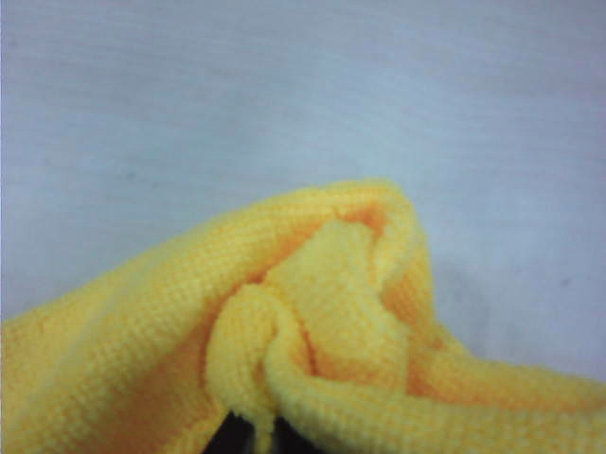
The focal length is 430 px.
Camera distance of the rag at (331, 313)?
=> About 9.2cm.
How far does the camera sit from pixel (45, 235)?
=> Around 11.6cm.
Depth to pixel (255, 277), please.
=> Looks like 10.5cm.
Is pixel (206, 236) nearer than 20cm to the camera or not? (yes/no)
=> yes
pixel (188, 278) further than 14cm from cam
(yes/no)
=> no
